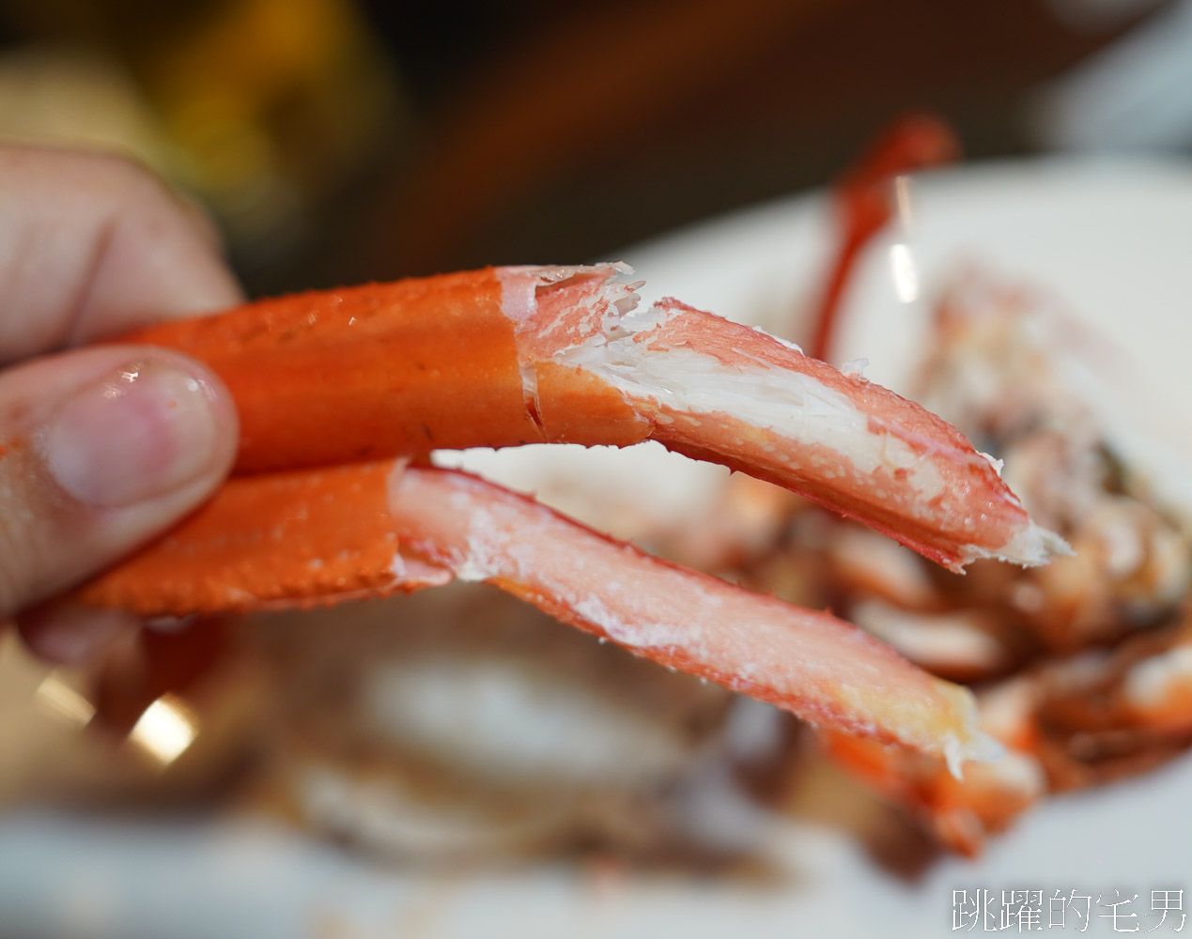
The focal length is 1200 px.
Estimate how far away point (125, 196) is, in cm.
17.5
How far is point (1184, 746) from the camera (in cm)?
17.0
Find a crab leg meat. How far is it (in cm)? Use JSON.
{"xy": [597, 394], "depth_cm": 11.7}
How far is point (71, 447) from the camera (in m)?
0.14
